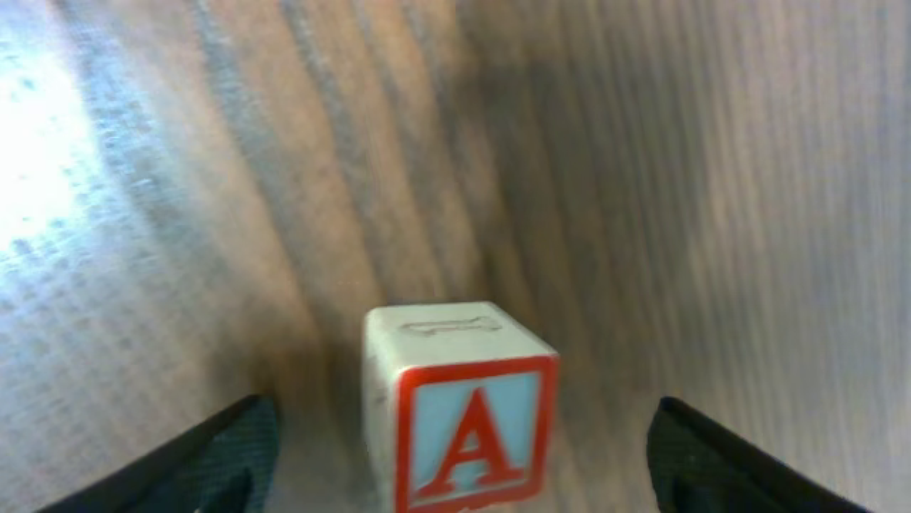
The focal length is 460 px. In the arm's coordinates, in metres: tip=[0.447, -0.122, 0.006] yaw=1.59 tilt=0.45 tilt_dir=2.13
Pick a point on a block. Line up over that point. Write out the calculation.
Block: at (460, 368)
Going straight down, the gripper lands at: (454, 420)
Offset right in the picture ≈ -0.005 m
Offset up in the picture ≈ 0.019 m
Picture right, in the arm's axes = (cos(yaw), sin(yaw)) = (cos(1.59), sin(1.59)) = (-0.019, 1.000)
Picture up, in the arm's axes = (-sin(yaw), cos(yaw)) = (-1.000, -0.019)
Move = offset right * picture right + offset up * picture up = -0.005 * (-0.019, 1.000) + 0.019 * (-1.000, -0.019) = (-0.019, -0.005) m
Target = tip + move = (0.447, -0.122) + (-0.019, -0.005) = (0.428, -0.127) m
Length of the move = sqrt((-0.019)^2 + (-0.005)^2) = 0.01965 m
Already lined up (within 0.02 m)? 0.01965 < 0.02, so yes
